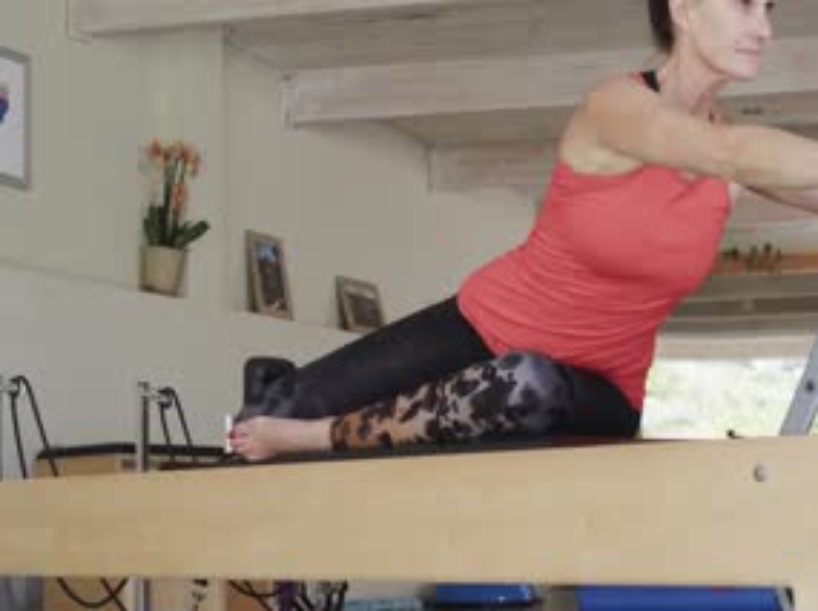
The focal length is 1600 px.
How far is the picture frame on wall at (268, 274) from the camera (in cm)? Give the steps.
Opposite edges: (265, 233), (268, 316)
Real size ≈ 38.0 cm
Size in pixels = √((268 − 265)² + (316 − 233)²) = 83 px
Distance = focal length × real size / size in pixels = 1600 × 38.0 / 83 = 732.5 cm
